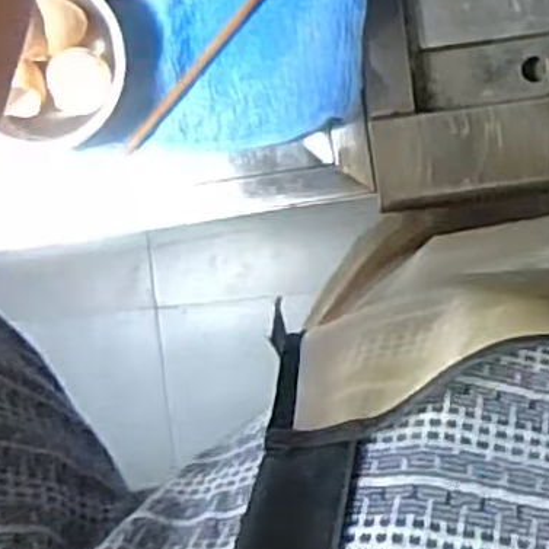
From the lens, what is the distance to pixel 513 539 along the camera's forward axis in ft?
0.73

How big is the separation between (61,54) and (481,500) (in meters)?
0.52

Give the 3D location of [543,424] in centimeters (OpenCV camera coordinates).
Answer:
(7.4, 4.1, 24.9)

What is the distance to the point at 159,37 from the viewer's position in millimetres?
675

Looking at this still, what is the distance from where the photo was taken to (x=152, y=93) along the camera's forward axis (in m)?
0.68

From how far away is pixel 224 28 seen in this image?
2.207ft

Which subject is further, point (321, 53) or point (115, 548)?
point (321, 53)

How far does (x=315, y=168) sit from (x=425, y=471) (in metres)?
0.46

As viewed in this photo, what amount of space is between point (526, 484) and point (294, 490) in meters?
0.06

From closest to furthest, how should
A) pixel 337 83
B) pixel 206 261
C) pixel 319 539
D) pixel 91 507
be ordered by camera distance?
pixel 319 539, pixel 91 507, pixel 337 83, pixel 206 261

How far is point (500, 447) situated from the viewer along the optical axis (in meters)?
0.24

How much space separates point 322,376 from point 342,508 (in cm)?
5.9

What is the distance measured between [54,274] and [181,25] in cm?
91.2

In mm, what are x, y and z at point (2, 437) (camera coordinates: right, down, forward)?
(-79, 48, 275)

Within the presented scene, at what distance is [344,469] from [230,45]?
484 mm

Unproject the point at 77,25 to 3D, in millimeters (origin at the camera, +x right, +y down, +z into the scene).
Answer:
(-139, -177, 661)

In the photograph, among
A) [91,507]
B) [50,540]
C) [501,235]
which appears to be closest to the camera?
[50,540]

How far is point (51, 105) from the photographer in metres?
0.68

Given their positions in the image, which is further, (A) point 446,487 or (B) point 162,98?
(B) point 162,98

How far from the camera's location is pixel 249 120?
681 mm

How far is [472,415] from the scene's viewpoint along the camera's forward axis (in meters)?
0.25

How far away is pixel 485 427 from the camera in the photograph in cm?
24.8

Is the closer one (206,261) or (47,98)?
(47,98)
